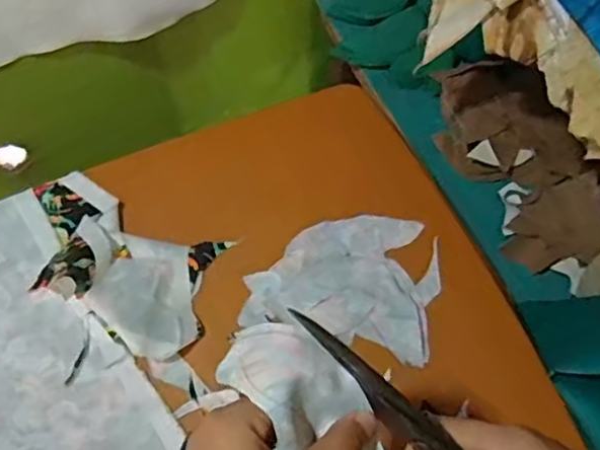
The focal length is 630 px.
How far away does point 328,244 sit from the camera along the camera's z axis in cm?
60.4

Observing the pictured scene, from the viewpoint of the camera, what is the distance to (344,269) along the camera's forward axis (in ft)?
1.945

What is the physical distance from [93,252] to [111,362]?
101 mm

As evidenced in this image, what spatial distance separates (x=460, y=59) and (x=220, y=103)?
440 millimetres

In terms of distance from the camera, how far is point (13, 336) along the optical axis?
569 millimetres

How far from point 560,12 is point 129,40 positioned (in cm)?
54.1

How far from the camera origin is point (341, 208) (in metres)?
0.630

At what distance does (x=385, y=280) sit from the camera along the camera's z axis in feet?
1.926

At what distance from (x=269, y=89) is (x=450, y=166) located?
428 millimetres

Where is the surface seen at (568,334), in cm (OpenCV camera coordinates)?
(27.0, 11.1, 64.7)

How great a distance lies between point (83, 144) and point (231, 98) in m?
0.255

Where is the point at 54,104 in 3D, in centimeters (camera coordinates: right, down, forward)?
(-36.4, -17.8, 92.1)

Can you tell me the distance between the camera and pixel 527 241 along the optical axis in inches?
27.82

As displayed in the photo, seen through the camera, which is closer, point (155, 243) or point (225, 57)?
point (155, 243)

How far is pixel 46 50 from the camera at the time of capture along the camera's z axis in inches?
31.91

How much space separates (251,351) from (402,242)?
1.116 ft

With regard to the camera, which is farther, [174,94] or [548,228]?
[174,94]

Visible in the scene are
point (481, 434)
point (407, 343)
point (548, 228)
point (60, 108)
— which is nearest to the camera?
point (481, 434)

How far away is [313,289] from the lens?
0.587 m

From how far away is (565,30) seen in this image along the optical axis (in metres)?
0.491

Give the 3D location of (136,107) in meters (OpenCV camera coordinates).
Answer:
(-0.263, -0.188, 1.001)

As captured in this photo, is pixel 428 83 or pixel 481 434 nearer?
pixel 481 434

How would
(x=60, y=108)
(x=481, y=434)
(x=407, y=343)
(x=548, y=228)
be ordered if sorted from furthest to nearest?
1. (x=60, y=108)
2. (x=548, y=228)
3. (x=407, y=343)
4. (x=481, y=434)
